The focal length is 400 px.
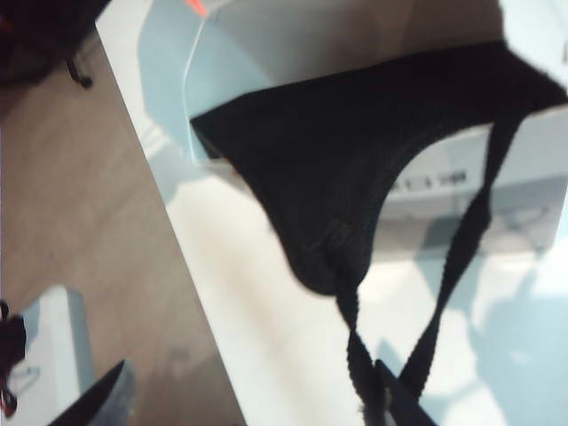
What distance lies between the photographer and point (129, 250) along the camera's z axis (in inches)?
62.05

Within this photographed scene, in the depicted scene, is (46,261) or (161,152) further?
(46,261)

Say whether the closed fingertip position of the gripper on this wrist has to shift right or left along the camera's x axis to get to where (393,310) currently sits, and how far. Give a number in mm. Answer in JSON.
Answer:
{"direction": "right", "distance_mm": 76}

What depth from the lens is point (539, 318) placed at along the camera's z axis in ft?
0.72

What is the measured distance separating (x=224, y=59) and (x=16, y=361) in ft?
1.32

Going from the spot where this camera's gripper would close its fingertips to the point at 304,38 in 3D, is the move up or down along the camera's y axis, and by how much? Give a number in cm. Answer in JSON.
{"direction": "up", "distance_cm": 11.9}

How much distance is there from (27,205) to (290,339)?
7.554 ft

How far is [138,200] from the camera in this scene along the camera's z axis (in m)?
1.67

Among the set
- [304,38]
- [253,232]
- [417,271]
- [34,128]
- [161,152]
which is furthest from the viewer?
[34,128]

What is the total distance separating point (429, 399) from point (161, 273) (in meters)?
1.32

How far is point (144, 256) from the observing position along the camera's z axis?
1.52 meters

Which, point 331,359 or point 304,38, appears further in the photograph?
point 331,359

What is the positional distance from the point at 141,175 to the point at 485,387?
1696 mm

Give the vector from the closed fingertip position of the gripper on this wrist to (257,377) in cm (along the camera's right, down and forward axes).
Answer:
(-1.3, 8.0, 19.1)

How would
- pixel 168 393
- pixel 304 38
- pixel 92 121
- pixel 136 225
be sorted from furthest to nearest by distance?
pixel 92 121 > pixel 136 225 > pixel 168 393 > pixel 304 38

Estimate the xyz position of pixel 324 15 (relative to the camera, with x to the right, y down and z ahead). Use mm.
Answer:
(16, -88, 182)

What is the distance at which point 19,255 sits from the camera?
1.97m

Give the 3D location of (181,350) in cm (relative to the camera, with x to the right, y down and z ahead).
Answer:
(-33.6, 43.2, 126.4)

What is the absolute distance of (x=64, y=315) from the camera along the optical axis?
430mm

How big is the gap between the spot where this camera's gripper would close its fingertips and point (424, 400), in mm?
175

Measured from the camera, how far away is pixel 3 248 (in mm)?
2075

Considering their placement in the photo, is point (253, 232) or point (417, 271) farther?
point (253, 232)

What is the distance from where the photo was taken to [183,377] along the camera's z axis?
1.22 meters

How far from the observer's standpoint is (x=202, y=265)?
35.3cm

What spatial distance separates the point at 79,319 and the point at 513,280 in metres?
0.42

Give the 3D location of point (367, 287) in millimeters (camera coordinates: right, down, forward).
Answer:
(53, 51, 273)

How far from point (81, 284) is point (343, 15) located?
5.717ft
